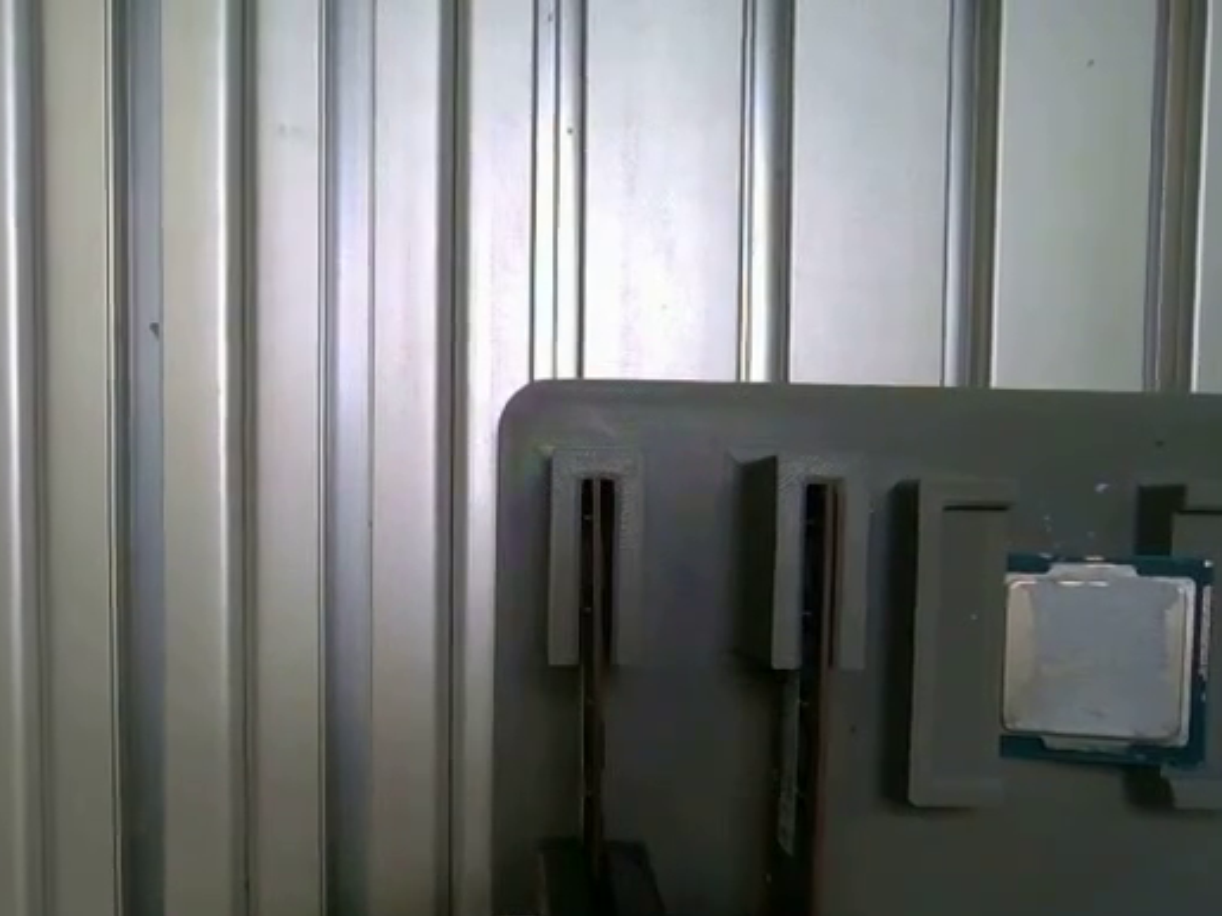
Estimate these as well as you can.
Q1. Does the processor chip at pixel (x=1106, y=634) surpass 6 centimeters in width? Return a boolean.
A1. False

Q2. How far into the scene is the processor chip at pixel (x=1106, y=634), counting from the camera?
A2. Around 16.2 centimeters

